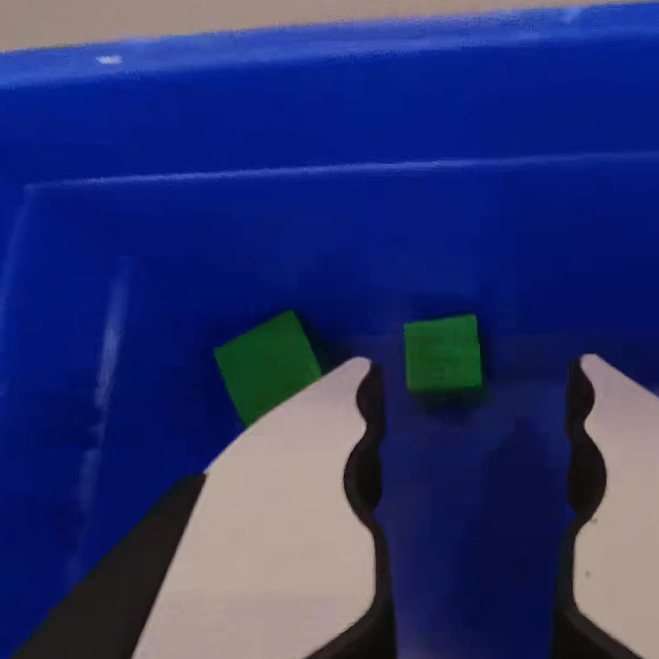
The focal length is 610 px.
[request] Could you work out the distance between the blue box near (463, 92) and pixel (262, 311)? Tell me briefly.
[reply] 9.6 cm
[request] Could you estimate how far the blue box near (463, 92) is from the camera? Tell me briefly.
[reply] Close to 9.9 cm.
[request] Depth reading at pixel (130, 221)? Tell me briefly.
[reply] Looks like 15.0 cm.
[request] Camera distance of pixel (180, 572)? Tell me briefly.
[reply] Its depth is about 8.0 cm.
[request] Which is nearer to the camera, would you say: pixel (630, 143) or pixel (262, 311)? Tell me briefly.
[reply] Pixel (630, 143) is nearer.
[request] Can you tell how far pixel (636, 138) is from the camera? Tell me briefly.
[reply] Its depth is about 9.9 cm.
